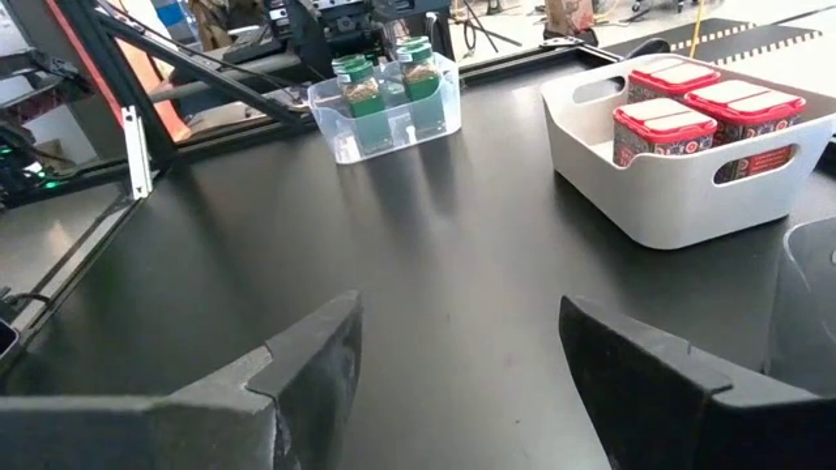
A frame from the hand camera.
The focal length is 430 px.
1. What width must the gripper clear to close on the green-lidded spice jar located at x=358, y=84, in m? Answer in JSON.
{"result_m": 0.043}
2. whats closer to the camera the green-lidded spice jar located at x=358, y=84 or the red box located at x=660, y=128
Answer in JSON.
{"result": "red box"}
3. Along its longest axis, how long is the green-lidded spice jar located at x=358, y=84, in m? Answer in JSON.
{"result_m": 0.113}
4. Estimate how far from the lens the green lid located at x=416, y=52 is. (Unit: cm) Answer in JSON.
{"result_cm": 52.2}
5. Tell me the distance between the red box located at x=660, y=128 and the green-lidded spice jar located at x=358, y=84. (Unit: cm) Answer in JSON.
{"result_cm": 35.5}
